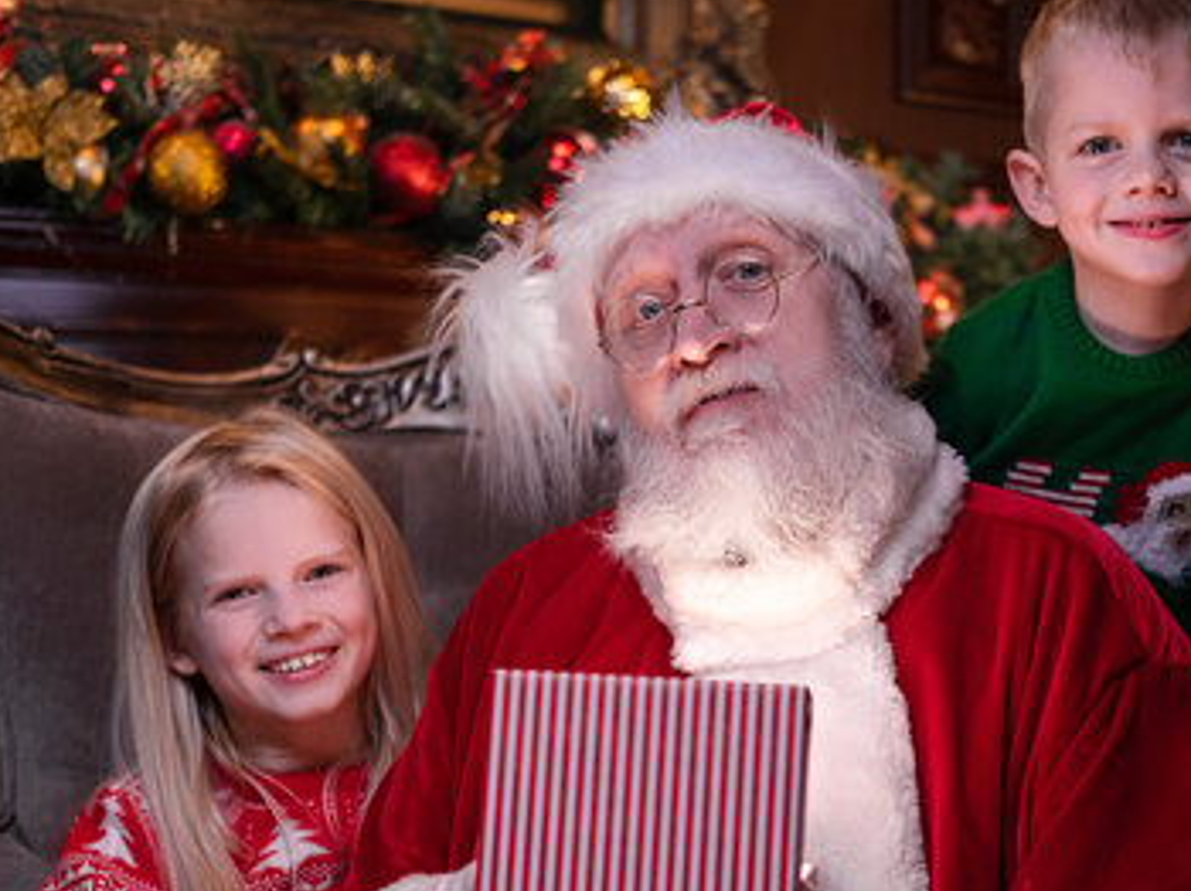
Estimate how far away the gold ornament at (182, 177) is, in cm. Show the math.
Edges: (186, 128), (186, 216)
Physical span: about 12.4 cm
Apparent span = 216 - 128 = 88 px
Focal length: about 1920 px
Depth = focal length * physical span / apparent span = 1920 * 12.4 / 88 = 270.5 cm
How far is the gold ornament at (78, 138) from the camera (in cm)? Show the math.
Edges: (89, 91), (62, 191)
Physical span: about 14.2 cm
Apparent span = sqrt((89 - 62)^2 + (191 - 91)^2) = 104 px
Depth = focal length * physical span / apparent span = 1920 * 14.2 / 104 = 262.2 cm
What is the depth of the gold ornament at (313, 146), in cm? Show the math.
Edges: (259, 147), (365, 147)
Physical span: about 15.6 cm
Apparent span = 365 - 259 = 106 px
Depth = focal length * physical span / apparent span = 1920 * 15.6 / 106 = 282.6 cm
